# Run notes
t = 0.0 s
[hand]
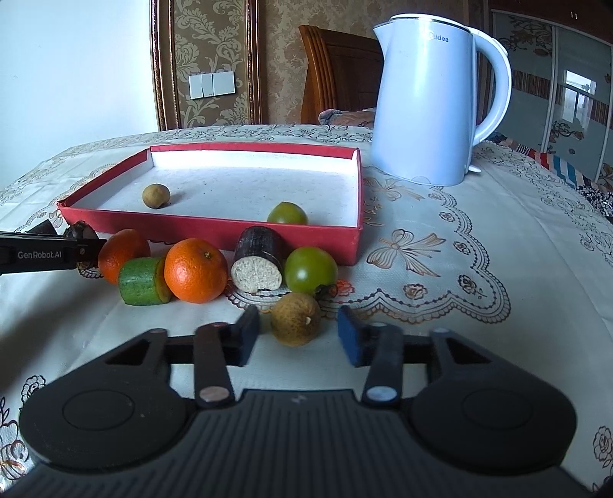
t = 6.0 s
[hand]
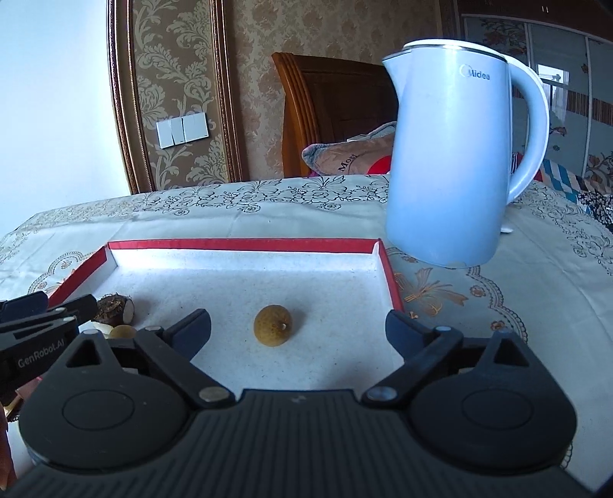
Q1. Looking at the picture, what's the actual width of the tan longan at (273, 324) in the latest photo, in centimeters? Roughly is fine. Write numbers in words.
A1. three centimetres

